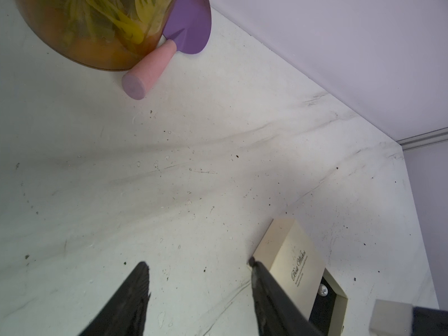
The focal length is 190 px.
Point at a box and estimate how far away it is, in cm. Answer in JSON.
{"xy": [286, 252], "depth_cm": 22.7}
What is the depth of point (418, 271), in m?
0.480
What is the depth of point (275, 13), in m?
0.348
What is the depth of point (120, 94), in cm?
21.1
